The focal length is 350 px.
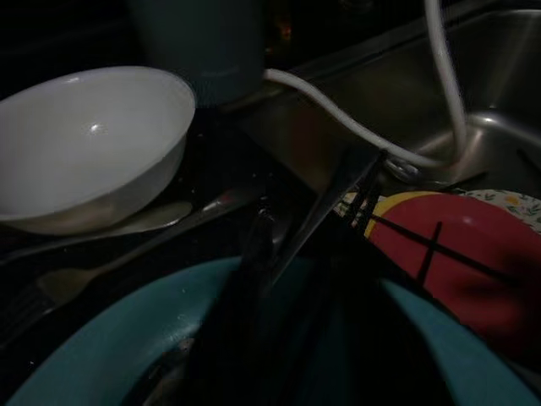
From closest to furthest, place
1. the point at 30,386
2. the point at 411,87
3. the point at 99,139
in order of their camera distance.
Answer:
1. the point at 30,386
2. the point at 99,139
3. the point at 411,87

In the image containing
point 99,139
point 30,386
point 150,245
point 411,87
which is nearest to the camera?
point 30,386

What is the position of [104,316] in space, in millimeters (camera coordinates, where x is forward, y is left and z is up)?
(166, 82, -55)

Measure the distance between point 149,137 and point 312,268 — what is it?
191 millimetres

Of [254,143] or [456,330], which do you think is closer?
[456,330]

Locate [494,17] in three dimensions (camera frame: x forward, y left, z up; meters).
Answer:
(0.476, -0.312, 0.264)

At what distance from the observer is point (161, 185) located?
223 millimetres

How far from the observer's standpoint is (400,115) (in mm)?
490

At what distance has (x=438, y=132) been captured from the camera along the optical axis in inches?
21.44

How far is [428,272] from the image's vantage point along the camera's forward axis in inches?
15.87

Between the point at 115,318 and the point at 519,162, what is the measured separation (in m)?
0.611

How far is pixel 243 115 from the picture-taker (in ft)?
1.144

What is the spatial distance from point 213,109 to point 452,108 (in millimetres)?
215

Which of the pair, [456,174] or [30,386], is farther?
[456,174]

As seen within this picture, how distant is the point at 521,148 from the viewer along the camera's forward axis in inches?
21.41

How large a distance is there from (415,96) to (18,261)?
19.32 inches

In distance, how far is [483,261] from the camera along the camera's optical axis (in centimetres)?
40.8

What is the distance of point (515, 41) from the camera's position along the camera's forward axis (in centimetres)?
48.6

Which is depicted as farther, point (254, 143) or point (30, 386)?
point (254, 143)

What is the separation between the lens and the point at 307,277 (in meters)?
0.134

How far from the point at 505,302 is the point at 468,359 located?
0.297 meters

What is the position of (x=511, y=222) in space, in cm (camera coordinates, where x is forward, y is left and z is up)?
(42.6, -30.0, -2.2)

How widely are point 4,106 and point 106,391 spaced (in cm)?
20.5
